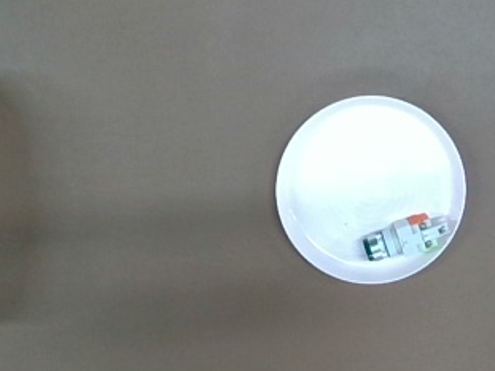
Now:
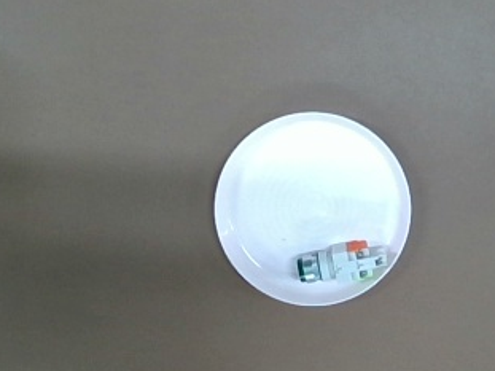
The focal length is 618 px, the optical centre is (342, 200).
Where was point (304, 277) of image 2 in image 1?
[372, 256]
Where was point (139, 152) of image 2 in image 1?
[197, 160]
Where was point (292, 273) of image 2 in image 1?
[358, 254]
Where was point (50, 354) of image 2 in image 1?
[139, 366]
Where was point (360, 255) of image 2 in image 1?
[423, 226]
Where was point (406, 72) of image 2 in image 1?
[440, 45]
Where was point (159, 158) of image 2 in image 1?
[218, 163]
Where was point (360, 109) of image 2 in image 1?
[401, 87]
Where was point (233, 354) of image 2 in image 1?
[313, 341]
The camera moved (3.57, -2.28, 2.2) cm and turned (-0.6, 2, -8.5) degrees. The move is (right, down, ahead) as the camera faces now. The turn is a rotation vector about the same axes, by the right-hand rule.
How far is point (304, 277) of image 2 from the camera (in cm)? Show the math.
Same point in image 1: (372, 256)
Lens distortion: small
Corrected for the turn = (372, 256) rotated by (0.6, -2, 8.5) degrees = (342, 252)
Shift in x = 342 - 304 = 38 px
Pixels from centre = 342 - 342 = 0 px
Depth = (focal length × move right - pixels from centre × move ahead) / shift = (618 × 3.57 - 0 × 2.2) / 38 = (2206.26 - 0) / 38 = 2206.26 / 38 = 58.1 cm
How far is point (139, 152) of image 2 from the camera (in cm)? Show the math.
Same point in image 1: (197, 160)
Lens distortion: small
Corrected for the turn = (197, 160) rotated by (0.6, -2, 8.5) degrees = (182, 130)
Shift in x = 182 - 139 = 43 px
Pixels from centre = 182 - 342 = -160 px
Depth = (focal length × move right - pixels from centre × move ahead) / shift = (618 × 3.57 - (-160) × 2.2) / 43 = (2206.26 - (-352)) / 43 = 2558.26 / 43 = 59.5 cm
